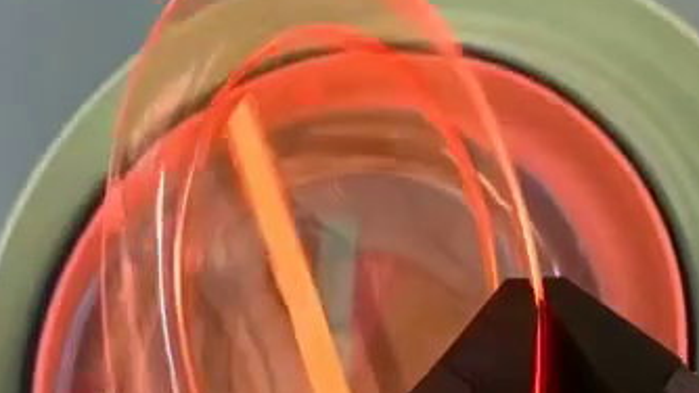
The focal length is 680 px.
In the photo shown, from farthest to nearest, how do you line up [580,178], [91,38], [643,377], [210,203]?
[91,38] → [210,203] → [580,178] → [643,377]

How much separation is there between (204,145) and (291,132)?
2.8 cm

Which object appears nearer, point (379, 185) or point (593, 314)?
point (593, 314)

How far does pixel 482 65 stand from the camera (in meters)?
0.224

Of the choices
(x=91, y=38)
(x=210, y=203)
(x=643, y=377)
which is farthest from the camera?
(x=91, y=38)

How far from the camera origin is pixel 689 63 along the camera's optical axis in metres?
0.218

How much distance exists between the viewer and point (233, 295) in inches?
8.69

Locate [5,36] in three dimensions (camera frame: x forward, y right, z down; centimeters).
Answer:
(34.4, -15.7, -7.5)

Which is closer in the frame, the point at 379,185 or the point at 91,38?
the point at 379,185

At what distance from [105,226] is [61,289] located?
22 millimetres

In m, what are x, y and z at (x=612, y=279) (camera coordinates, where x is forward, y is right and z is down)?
(0.187, 0.076, 0.024)

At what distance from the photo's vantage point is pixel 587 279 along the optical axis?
190mm

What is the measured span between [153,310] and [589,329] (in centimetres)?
16.7

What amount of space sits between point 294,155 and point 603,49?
4.68 inches

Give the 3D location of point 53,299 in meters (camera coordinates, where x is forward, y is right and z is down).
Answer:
(0.221, -0.087, 0.031)

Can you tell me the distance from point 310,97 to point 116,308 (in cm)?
8.9

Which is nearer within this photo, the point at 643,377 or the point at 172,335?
the point at 643,377

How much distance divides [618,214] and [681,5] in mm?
125

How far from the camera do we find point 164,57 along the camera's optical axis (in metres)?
0.249

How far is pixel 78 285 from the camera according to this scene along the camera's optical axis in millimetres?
222

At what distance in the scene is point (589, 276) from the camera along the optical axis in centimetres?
19.1

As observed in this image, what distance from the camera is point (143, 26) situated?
0.328 m

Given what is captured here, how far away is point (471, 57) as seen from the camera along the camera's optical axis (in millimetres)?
227
